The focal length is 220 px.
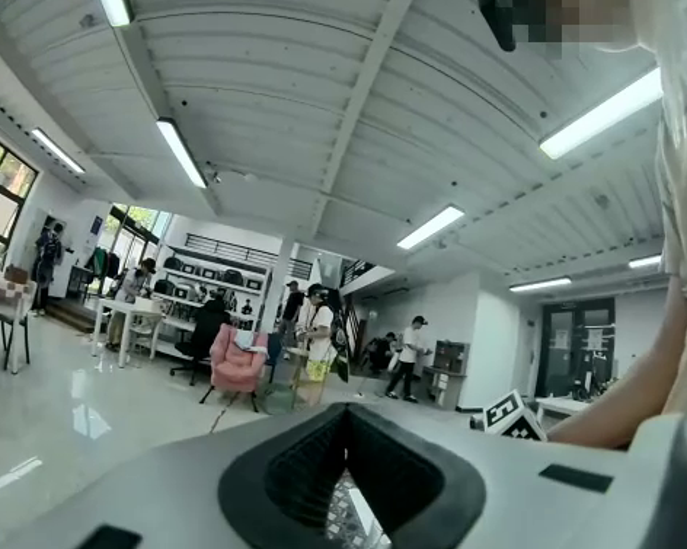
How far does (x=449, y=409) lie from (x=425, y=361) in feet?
4.133

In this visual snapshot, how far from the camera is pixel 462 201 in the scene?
251.8cm

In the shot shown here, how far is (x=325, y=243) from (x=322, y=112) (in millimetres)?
2658

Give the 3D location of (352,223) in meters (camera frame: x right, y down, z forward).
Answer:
(0.157, -0.860, 3.674)

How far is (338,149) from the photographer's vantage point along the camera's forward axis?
1977mm

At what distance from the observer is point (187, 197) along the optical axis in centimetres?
355.5

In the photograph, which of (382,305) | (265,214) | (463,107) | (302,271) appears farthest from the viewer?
(382,305)

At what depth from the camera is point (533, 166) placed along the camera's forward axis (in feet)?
5.447

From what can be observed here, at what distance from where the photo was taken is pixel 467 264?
402.8cm

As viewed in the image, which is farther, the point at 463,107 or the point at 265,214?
the point at 265,214

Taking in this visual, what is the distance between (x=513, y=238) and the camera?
9.334 feet

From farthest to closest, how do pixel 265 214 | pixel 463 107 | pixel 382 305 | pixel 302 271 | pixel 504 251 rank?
pixel 382 305
pixel 302 271
pixel 265 214
pixel 504 251
pixel 463 107

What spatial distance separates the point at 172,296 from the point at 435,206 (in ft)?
13.981

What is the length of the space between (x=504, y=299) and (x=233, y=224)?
5.831 m

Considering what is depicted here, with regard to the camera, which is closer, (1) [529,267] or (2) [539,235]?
(2) [539,235]

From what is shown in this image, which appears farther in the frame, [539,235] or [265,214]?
[265,214]

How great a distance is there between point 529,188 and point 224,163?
3.719 m

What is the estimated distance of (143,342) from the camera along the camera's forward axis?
2731mm

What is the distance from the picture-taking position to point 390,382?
13.102 feet

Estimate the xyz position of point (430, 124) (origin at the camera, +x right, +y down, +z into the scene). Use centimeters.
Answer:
(74.2, -132.4, 167.7)

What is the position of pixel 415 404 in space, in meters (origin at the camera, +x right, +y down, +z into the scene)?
(1.374, 2.440, 3.617)

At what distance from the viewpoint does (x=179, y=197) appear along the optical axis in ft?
11.709

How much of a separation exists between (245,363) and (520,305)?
18.818 ft
